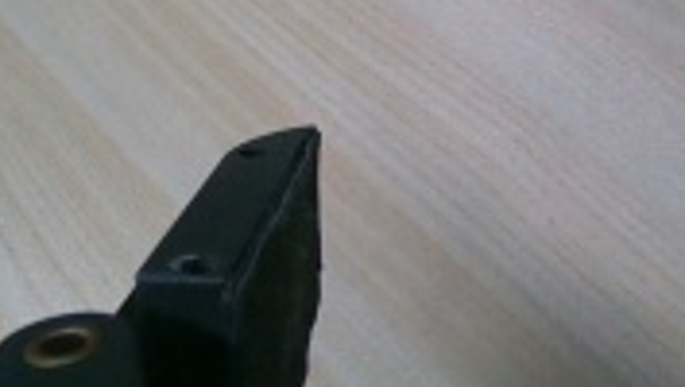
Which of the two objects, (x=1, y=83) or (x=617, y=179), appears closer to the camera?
(x=617, y=179)

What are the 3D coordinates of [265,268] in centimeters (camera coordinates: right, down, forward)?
(-0.7, 0.7, 7.9)

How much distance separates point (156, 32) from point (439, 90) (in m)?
0.065

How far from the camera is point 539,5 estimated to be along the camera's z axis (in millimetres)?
156

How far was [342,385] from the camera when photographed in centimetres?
14.2

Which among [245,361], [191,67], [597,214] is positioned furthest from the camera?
[191,67]

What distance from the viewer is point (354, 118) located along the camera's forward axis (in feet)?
0.525

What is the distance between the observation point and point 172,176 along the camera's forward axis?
0.549 feet

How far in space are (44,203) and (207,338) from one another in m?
0.114

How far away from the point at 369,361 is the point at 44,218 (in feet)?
0.240

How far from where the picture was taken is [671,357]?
126 mm

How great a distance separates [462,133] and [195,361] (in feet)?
0.294

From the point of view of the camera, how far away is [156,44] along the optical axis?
18.1 cm

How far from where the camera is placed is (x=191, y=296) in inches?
2.79

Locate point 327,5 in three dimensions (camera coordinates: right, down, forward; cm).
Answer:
(-0.3, -3.9, 17.2)

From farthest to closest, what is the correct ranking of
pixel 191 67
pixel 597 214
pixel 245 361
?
pixel 191 67, pixel 597 214, pixel 245 361

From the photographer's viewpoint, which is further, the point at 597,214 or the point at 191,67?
the point at 191,67

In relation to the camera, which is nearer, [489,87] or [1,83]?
[489,87]

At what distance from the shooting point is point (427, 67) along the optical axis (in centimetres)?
15.9

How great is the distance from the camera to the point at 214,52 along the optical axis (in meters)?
0.176

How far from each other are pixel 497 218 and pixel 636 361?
3.3cm

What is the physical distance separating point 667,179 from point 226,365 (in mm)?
92

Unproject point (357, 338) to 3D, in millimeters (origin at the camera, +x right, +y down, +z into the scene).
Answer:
(3, 24, 144)
